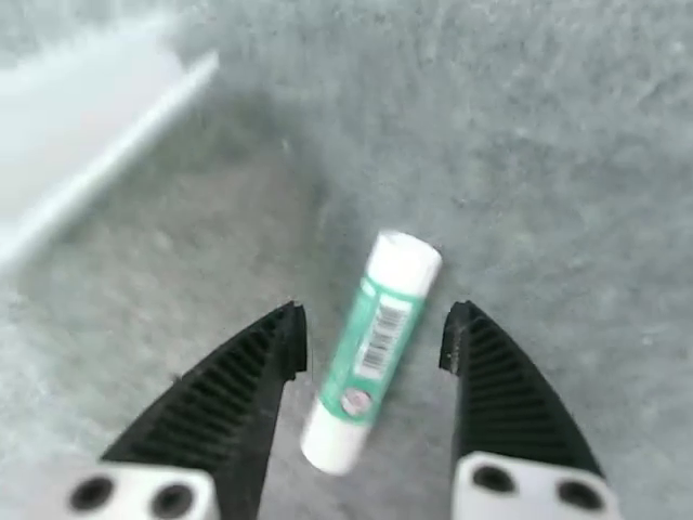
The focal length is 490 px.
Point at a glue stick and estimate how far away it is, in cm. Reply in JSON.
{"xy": [403, 265], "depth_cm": 14.3}
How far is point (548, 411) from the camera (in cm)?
9.2
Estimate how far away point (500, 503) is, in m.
0.071
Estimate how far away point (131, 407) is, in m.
0.188
